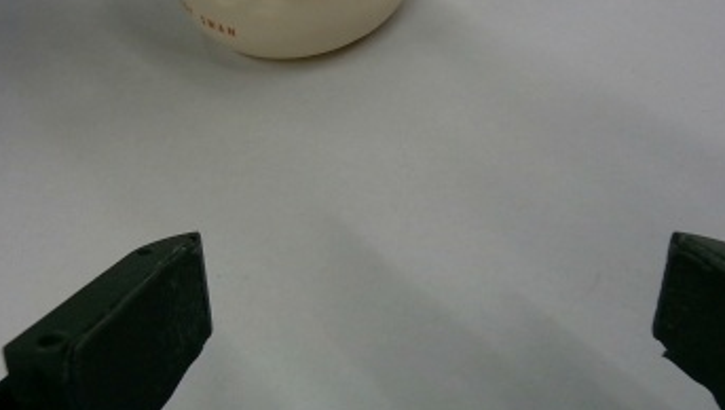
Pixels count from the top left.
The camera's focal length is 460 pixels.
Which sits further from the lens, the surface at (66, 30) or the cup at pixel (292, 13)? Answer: the surface at (66, 30)
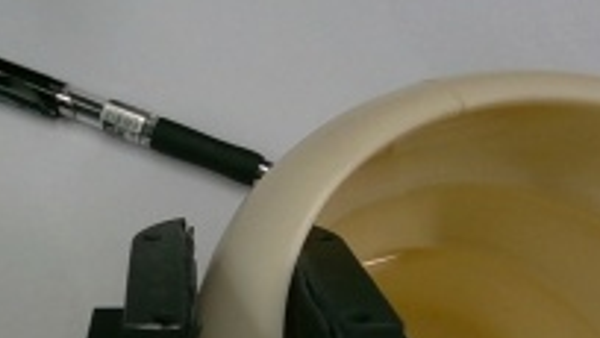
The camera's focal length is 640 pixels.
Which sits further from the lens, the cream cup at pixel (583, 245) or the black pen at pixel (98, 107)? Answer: the black pen
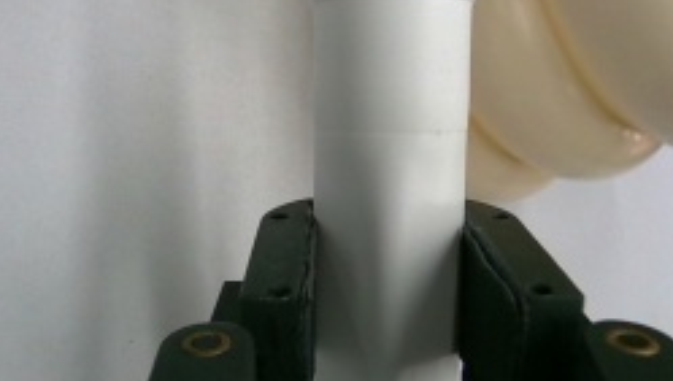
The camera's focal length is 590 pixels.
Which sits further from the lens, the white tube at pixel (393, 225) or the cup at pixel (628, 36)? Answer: the cup
